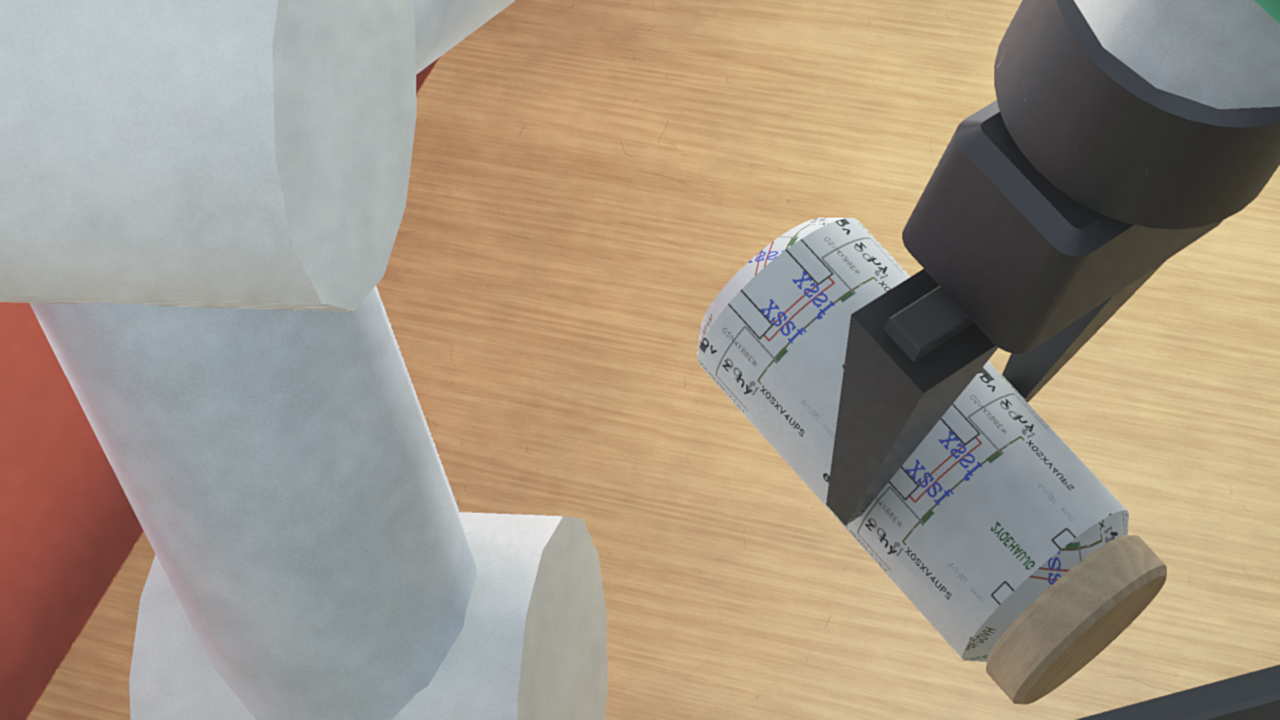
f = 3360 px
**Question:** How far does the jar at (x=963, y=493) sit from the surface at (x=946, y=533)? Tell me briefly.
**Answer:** About 1.2 centimeters.

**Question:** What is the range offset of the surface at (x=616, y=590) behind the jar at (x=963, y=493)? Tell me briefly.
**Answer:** The gap is 34.2 centimeters.

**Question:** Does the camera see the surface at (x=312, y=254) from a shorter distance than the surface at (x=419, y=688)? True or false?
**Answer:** true

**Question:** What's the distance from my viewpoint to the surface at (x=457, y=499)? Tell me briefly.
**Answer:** About 128.2 centimeters.

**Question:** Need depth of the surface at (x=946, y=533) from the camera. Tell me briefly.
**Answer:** The depth is 89.8 centimeters.

